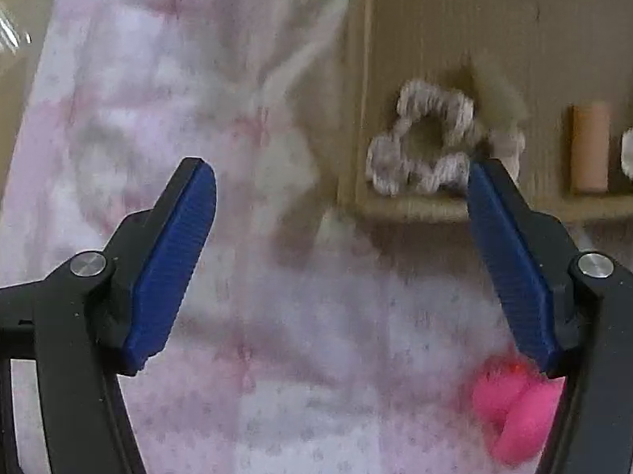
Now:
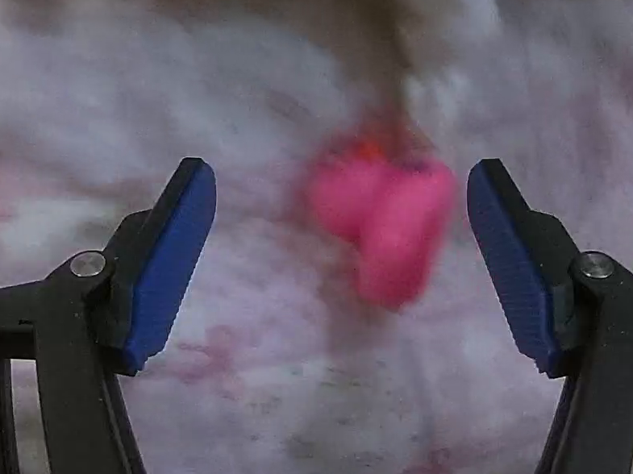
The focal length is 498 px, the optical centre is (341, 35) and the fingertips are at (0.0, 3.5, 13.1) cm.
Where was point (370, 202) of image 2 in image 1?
[513, 399]
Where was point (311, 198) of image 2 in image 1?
[471, 394]
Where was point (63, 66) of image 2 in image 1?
[309, 296]
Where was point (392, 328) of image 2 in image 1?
out of view
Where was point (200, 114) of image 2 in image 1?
[404, 337]
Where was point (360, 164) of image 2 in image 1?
[511, 375]
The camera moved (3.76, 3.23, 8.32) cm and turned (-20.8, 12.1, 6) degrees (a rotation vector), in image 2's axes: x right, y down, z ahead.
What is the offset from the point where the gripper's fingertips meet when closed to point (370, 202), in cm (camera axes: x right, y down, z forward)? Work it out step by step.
In image 1: (513, 399)
Lens distortion: too large to triangulate
Depth by eye: about 13.1 cm
Right of the camera: about 0.8 cm
Down from the camera: about 4.6 cm
From the fingertips = (right, down, depth) - fingertips = (0.8, 4.6, 13.1) - (0.0, 3.5, 13.1) = (0.8, 1.1, 0.0) cm
Would the fingertips close on that exact spot? maybe
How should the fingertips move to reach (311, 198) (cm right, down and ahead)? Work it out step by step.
In image 1: (471, 394)
Lens distortion: too large to triangulate
Depth by eye: about 14.0 cm
Right of the camera: about -0.9 cm
Down from the camera: about 4.8 cm
From the fingertips = (right, down, depth) - fingertips = (-0.9, 4.8, 14.0) - (0.0, 3.5, 13.1) = (-0.9, 1.3, 0.9) cm
Would the fingertips close on that exact spot? maybe
